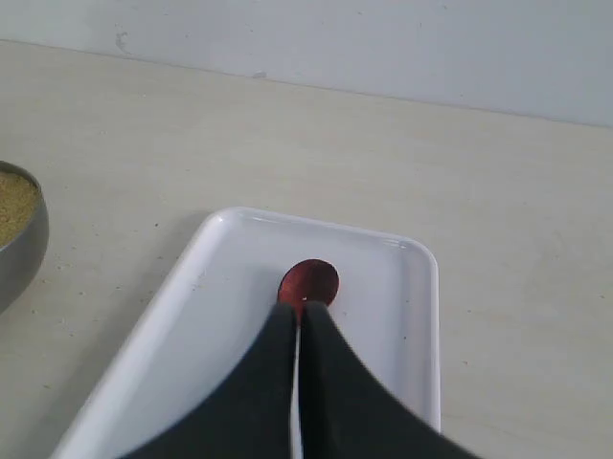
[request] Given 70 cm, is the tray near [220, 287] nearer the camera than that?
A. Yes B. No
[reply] A. Yes
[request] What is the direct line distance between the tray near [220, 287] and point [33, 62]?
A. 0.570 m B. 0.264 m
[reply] A. 0.570 m
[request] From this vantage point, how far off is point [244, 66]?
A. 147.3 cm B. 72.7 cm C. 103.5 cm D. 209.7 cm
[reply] B. 72.7 cm
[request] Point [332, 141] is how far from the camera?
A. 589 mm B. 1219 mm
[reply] A. 589 mm
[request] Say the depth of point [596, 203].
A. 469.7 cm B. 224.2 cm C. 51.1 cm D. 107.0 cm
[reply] C. 51.1 cm
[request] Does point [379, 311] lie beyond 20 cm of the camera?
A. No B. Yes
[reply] B. Yes
